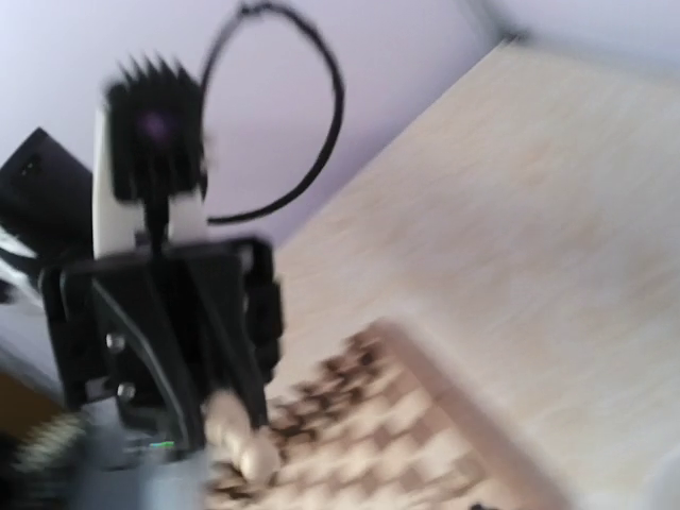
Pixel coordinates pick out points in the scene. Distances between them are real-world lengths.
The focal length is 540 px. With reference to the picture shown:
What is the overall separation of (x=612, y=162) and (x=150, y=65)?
0.47 meters

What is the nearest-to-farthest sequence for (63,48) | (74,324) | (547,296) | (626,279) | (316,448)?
1. (74,324)
2. (626,279)
3. (547,296)
4. (316,448)
5. (63,48)

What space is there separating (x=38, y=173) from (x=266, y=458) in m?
0.19

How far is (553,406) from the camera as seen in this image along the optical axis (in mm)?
388

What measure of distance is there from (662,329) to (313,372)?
0.38m

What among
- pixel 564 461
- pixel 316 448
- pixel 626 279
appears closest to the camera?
pixel 564 461

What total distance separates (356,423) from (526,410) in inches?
6.20

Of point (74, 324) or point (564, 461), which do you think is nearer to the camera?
point (74, 324)

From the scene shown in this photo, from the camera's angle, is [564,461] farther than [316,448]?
No

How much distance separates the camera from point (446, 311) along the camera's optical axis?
53.6 centimetres

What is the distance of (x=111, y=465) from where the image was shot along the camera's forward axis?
0.81m

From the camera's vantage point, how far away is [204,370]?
21.8cm

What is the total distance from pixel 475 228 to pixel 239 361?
0.46 metres

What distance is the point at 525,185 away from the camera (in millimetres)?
573

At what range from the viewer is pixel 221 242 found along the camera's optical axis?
0.776 feet

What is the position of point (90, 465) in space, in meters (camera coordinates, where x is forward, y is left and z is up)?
(0.869, 0.429, -0.370)

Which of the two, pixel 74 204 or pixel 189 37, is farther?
pixel 189 37

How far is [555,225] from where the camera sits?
0.51 m

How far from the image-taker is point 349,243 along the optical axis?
75.1 cm

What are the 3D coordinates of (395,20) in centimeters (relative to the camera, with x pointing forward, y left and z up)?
(82.5, -9.7, 37.5)

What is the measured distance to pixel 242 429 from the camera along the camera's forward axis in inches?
5.89

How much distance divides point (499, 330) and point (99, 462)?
2.390 feet

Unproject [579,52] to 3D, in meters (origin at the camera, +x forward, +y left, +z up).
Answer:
(0.665, -0.328, 0.272)
